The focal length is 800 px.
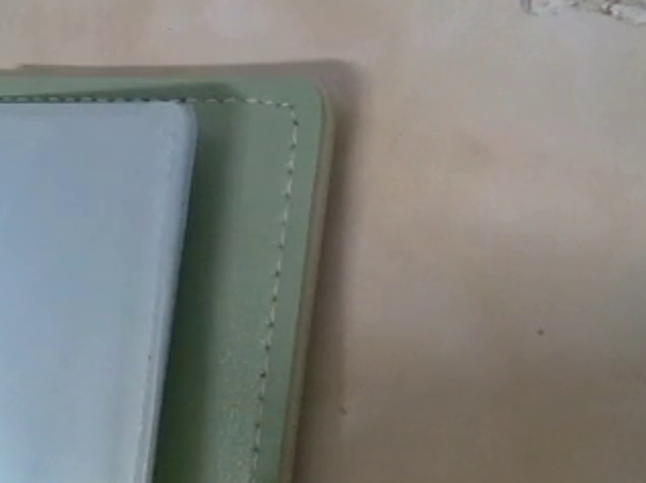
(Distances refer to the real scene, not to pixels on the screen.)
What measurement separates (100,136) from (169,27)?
0.82 inches

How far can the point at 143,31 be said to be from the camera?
112 millimetres

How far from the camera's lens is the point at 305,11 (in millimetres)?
102

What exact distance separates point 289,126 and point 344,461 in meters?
0.04

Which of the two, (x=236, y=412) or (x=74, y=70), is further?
(x=74, y=70)

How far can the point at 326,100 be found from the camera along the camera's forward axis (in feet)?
0.31

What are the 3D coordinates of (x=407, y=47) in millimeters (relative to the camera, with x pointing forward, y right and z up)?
(95, 10, 23)

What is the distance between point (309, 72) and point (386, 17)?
0.01 meters

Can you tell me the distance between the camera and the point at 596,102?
3.38 inches

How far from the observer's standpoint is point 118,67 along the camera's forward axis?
4.47 inches

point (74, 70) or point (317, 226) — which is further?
point (74, 70)

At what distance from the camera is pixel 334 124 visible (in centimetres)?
9.7

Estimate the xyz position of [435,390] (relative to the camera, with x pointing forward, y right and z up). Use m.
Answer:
(0.091, 0.013, -0.017)

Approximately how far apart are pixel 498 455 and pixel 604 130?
3.6 cm

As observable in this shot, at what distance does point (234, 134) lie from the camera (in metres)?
0.10

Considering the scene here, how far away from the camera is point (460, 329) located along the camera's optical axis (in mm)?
90

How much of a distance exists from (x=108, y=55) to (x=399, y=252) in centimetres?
5.3

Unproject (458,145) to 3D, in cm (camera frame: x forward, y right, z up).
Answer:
(9.2, 1.5, 1.1)

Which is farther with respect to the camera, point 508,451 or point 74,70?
point 74,70

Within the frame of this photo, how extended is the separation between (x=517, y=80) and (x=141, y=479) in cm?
6.3

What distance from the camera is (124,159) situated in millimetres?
97
